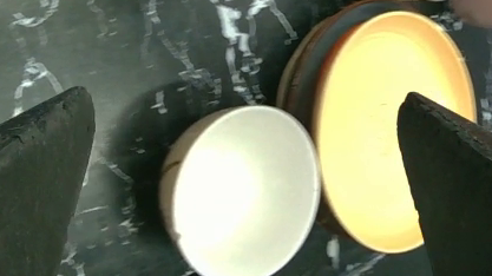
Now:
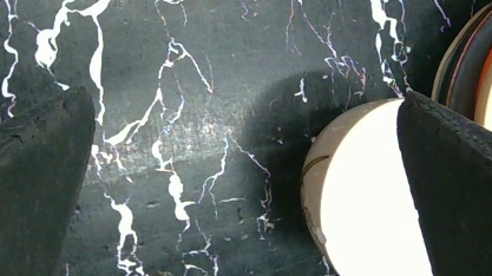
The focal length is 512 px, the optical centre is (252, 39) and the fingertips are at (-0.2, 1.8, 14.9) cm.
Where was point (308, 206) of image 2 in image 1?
[164, 208]
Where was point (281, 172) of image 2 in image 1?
[143, 180]
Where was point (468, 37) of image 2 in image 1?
[308, 48]
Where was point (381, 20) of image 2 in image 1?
[232, 36]
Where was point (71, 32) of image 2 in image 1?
out of view
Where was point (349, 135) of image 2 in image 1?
[199, 141]
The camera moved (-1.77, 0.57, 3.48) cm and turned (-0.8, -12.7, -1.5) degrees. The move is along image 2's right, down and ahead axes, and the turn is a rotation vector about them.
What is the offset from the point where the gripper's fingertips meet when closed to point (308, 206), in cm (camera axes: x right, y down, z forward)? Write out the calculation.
In image 1: (164, 208)
Lens distortion: small
Corrected for the turn = (164, 208) rotated by (0.8, 12.7, 1.5) degrees = (274, 197)
Shift in x = 274 - 308 = -34 px
Pixels from centre = 274 - 252 = 22 px
Depth = (focal length · move right - pixels from centre · move ahead) / shift = (512 · (-1.77) - 22 · 3.48) / (-34) = (-906.24 - 76.56) / (-34) = -982.8 / (-34) = 28.9 cm
Right of the camera = (x - centre x) · depth / focal length = (308 - 252) · 28.9 / 512 = 3.2 cm
Down from the camera = (y - centre y) · depth / focal length = (206 - 39) · 28.9 / 512 = 9.4 cm
Offset = (right, down, depth) - fingertips = (3.2, 9.4, 28.9) - (-0.2, 1.8, 14.9) = (3.4, 7.6, 14.0) cm
Between the fingers? no
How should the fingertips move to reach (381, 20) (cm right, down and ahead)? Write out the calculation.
In image 1: (232, 36)
Lens distortion: small
Corrected for the turn = (232, 36) rotated by (0.8, 12.7, 1.5) degrees = (347, 30)
Shift in x = 347 - 381 = -34 px
Pixels from centre = 347 - 252 = 95 px
Depth = (focal length · move right - pixels from centre · move ahead) / shift = (512 · (-1.77) - 95 · 3.48) / (-34) = (-906.24 - 330.6) / (-34) = -1236.84 / (-34) = 36.4 cm
Right of the camera = (x - centre x) · depth / focal length = (381 - 252) · 36.4 / 512 = 9.2 cm
Down from the camera = (y - centre y) · depth / focal length = (20 - 39) · 36.4 / 512 = -1.4 cm
Offset = (right, down, depth) - fingertips = (9.2, -1.4, 36.4) - (-0.2, 1.8, 14.9) = (9.4, -3.2, 21.5) cm
Between the fingers? no
